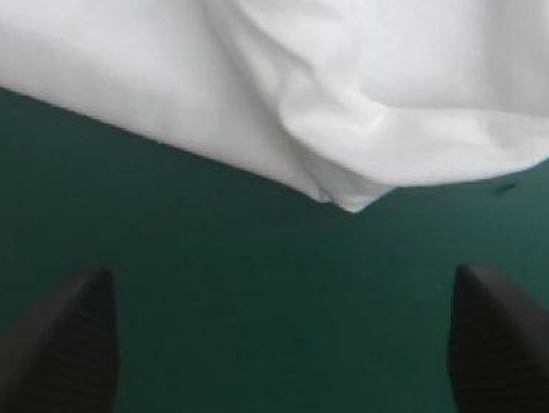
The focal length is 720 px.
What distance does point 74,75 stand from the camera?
0.578 feet

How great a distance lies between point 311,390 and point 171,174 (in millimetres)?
75

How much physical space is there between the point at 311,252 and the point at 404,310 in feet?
0.101

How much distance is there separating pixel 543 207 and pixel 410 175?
4.0 centimetres

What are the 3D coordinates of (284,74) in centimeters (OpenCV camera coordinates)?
(0.2, -3.1, 16.6)

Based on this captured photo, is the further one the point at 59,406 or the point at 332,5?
the point at 332,5

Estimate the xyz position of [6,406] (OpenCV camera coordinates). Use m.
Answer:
(-0.029, 0.021, 0.082)

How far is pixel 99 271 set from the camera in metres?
0.118

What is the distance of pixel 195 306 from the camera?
204 millimetres

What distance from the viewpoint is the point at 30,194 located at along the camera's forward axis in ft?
0.629

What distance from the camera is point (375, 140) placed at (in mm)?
175

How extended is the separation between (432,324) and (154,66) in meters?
0.102

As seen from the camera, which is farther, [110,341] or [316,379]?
[316,379]

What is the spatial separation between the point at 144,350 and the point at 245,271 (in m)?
0.038

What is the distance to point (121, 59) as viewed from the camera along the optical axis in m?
0.174

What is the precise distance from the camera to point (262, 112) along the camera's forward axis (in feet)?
0.588

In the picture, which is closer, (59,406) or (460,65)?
(59,406)

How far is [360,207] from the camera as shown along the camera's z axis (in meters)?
0.189

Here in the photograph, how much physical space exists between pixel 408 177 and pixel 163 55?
0.066 m

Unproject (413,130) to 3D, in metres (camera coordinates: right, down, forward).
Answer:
(0.034, -0.019, 0.176)

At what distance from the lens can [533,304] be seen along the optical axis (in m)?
0.106
